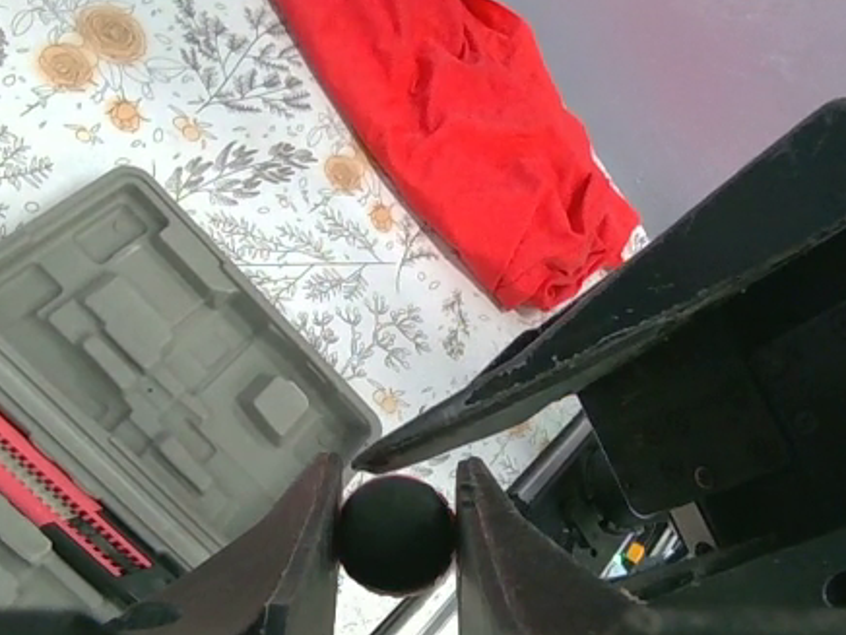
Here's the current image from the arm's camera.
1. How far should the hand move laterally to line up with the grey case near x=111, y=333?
left 142 mm
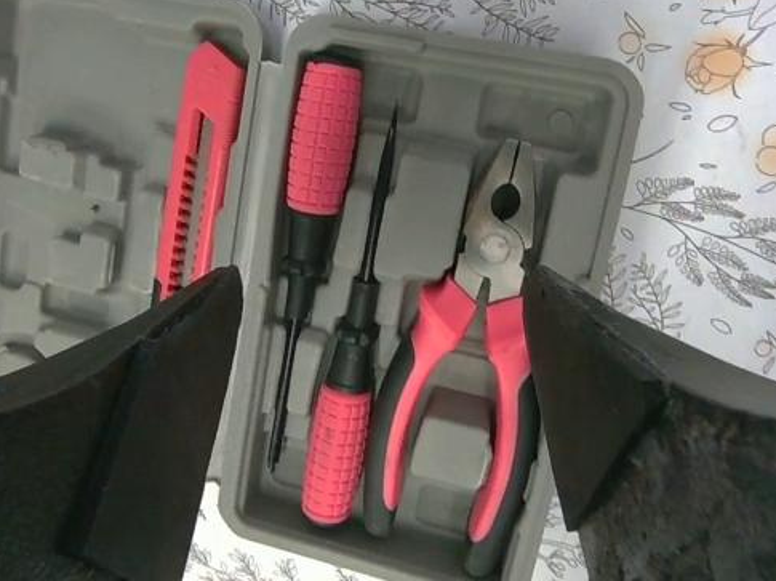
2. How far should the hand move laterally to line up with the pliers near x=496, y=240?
right 39 mm
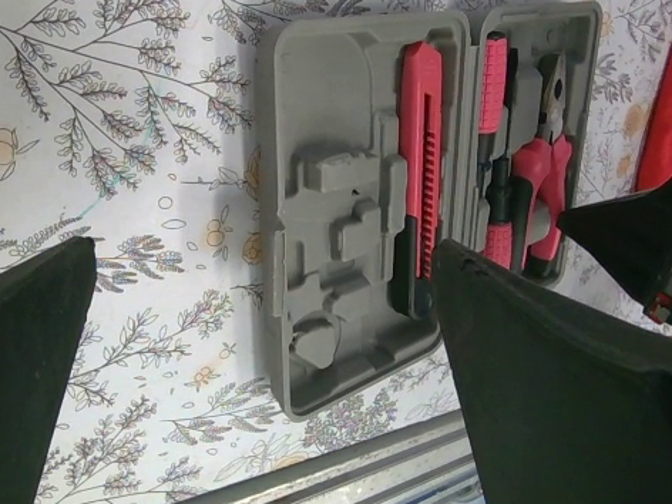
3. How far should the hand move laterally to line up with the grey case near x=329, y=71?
right 31 mm
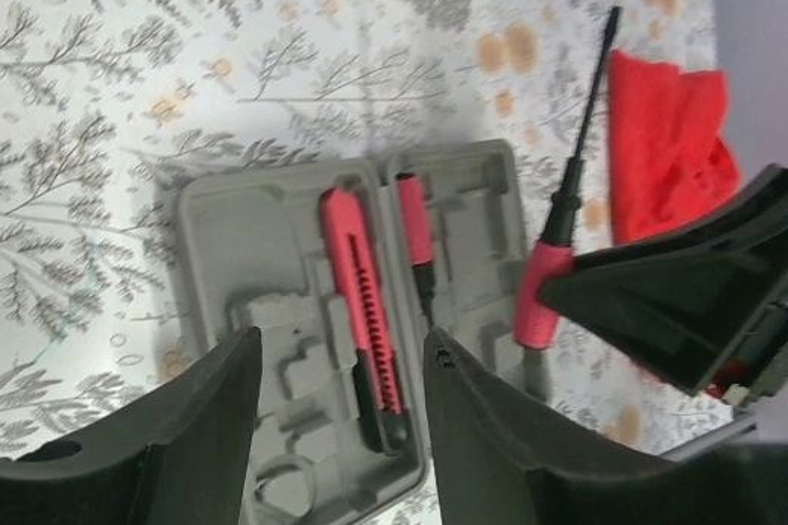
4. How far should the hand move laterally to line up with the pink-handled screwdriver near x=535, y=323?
right 93 mm
